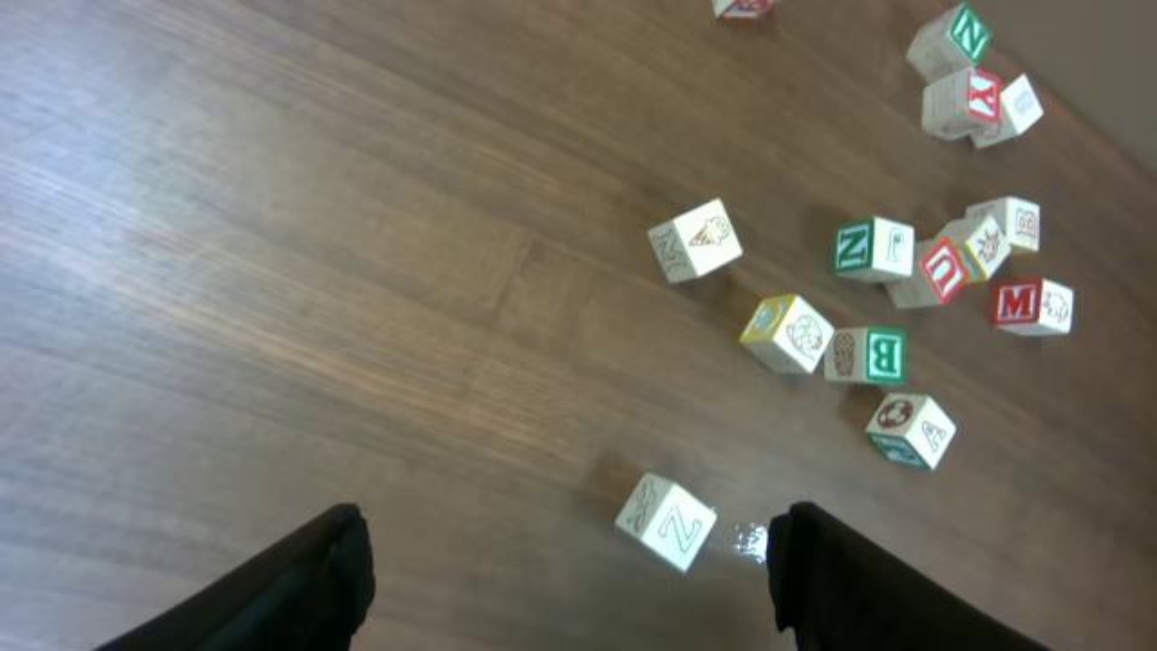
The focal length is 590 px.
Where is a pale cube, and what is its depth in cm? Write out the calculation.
Pixel: (910, 431)
Endpoints: (894, 459), (930, 399)
Size in the image = sqrt((930 - 894)^2 + (459 - 399)^2) = 70 px
True size: about 4.1 cm
Distance = focal length * true size / size in the image = 590 * 4.1 / 70 = 34.6 cm
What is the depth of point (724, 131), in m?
0.33
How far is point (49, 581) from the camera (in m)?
0.21
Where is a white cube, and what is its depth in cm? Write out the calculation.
Pixel: (664, 518)
Endpoints: (632, 496), (702, 543)
Size in the image = sqrt((702 - 632)^2 + (543 - 496)^2) = 84 px
True size: about 3.9 cm
Distance = focal length * true size / size in the image = 590 * 3.9 / 84 = 27.4 cm
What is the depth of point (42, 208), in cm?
21.7
